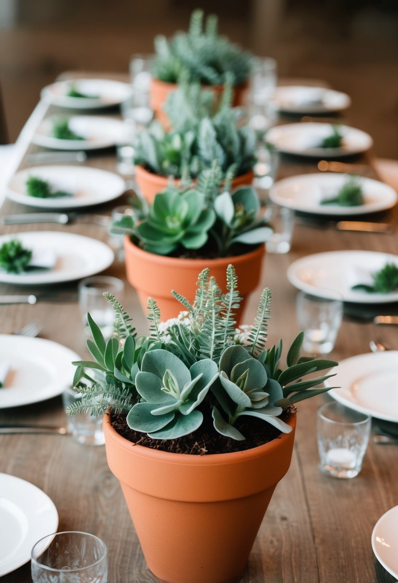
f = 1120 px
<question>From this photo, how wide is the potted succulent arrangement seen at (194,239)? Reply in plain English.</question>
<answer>0.19 metres, roughly.</answer>
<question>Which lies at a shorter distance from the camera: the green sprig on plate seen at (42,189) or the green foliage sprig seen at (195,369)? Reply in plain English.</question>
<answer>Closer: the green foliage sprig</answer>
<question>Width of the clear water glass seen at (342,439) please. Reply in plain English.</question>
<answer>About 0.06 metres, judging by the image.</answer>
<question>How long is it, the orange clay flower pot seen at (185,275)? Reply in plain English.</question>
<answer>Somewhere around 0.17 metres.</answer>
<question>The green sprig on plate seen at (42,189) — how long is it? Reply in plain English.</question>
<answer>It's about 0.09 metres long.</answer>
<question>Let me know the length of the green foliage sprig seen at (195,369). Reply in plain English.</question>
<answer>I'd guess 0.25 metres.</answer>
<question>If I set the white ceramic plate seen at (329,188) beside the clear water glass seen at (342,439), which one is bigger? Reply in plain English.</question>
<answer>That's the white ceramic plate.</answer>
